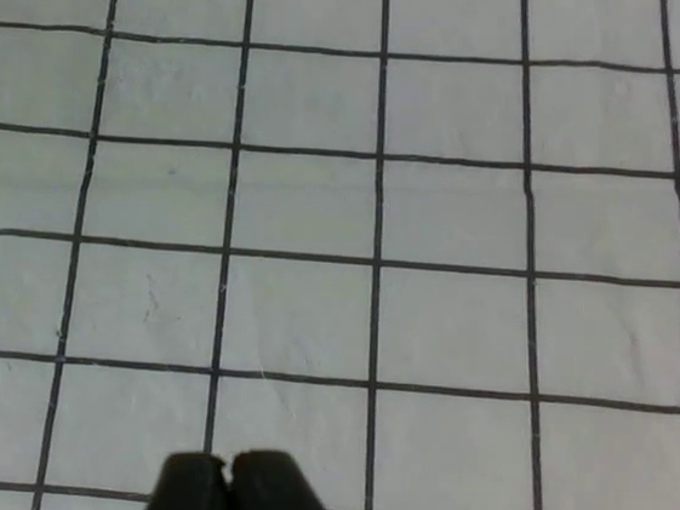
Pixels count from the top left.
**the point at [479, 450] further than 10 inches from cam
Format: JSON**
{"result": true}

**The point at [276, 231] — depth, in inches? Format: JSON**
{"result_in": 13.9}

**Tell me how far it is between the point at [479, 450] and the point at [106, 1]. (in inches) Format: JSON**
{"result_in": 7.8}

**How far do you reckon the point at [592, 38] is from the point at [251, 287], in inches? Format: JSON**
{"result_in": 5.9}

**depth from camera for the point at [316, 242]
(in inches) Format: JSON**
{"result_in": 13.9}

